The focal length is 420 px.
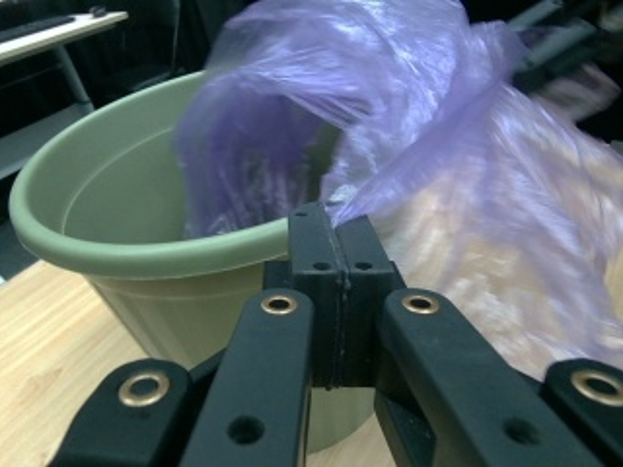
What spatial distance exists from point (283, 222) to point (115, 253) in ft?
0.19

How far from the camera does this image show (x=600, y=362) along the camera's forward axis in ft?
0.21

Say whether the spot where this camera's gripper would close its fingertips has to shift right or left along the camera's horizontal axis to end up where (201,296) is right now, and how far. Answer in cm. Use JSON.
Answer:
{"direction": "left", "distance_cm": 4.6}

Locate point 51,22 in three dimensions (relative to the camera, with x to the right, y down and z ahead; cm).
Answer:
(-102.0, -83.1, 159.6)

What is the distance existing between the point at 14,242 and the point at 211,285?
2.04 m

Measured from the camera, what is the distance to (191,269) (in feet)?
0.45

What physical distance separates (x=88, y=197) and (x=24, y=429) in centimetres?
20.4

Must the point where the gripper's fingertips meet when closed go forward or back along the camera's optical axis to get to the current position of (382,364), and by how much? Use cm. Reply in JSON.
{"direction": "back", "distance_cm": 3.2}

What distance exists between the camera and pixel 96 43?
1996 millimetres

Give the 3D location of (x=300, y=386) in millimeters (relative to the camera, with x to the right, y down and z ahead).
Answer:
(-1, 20, 56)

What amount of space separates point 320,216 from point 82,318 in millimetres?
379

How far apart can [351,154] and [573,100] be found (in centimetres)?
15.4

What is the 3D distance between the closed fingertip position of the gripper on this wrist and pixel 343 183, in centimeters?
3.4

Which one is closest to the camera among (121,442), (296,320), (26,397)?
(121,442)

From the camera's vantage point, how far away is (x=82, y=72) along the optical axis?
1973 mm

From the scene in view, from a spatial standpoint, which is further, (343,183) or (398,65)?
(398,65)

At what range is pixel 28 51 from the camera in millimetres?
1372

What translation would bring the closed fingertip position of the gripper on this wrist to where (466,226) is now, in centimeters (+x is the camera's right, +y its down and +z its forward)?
(4.9, -1.0, 3.3)

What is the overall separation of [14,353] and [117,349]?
0.11 m

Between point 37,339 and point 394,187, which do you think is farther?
point 37,339

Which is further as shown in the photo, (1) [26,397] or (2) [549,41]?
(1) [26,397]

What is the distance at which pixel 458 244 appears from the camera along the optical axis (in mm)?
143

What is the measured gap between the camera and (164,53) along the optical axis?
6.726 feet

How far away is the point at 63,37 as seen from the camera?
57.57 inches

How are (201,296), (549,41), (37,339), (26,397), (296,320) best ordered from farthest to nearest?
(37,339), (26,397), (549,41), (201,296), (296,320)

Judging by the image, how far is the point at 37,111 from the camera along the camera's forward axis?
188.1 cm

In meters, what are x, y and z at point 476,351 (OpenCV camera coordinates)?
(0.024, 0.017, 0.064)
